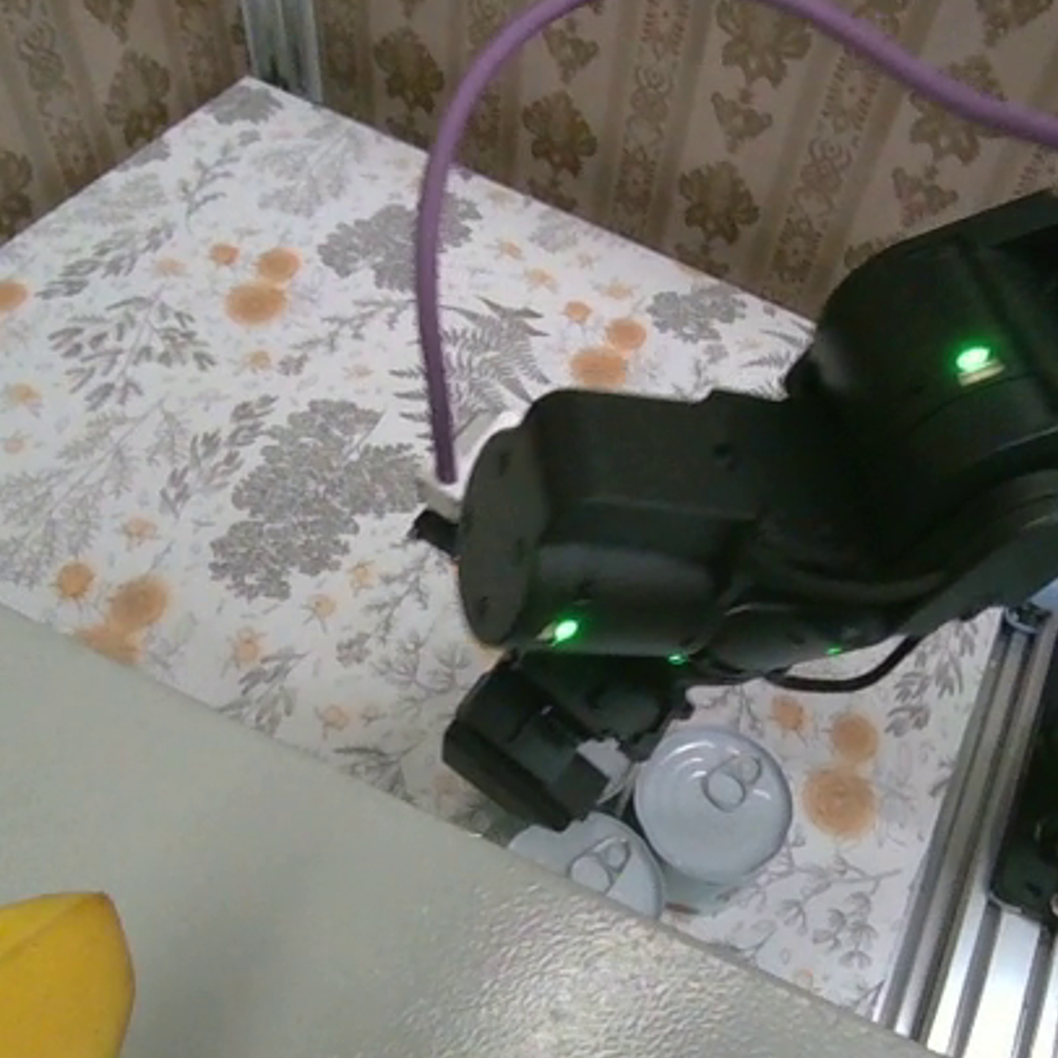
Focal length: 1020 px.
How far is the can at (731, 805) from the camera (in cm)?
49.3
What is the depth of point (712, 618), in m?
0.266
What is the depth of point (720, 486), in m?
0.248
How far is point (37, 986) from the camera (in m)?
0.081
